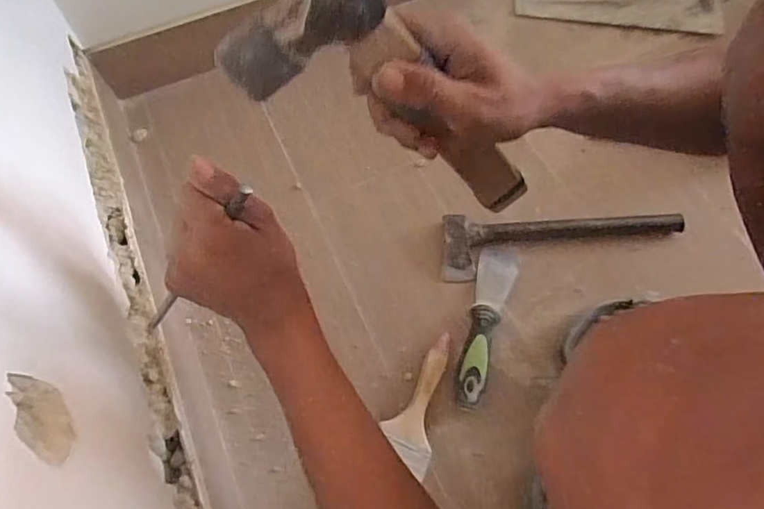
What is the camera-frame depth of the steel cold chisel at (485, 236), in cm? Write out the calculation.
Edges: (442, 231), (683, 231)
True size across the view ~ 28.1 cm
Size in pixels = 683 - 442 = 241 px
Focal length ~ 530 px
Depth = focal length * true size / size in pixels = 530 * 28.1 / 241 = 61.8 cm
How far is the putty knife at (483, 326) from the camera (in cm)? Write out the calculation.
Edges: (501, 247), (470, 406)
True size across the view ~ 17.5 cm
Size in pixels = sqrt((501 - 470)**2 + (406 - 247)**2) = 162 px
Depth = focal length * true size / size in pixels = 530 * 17.5 / 162 = 57.3 cm
